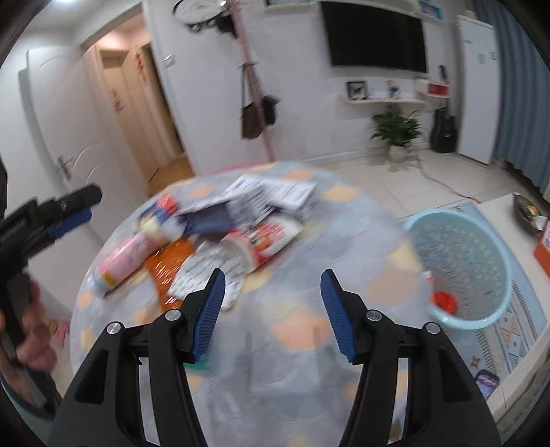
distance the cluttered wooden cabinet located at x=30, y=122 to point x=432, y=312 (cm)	No cluttered wooden cabinet in view.
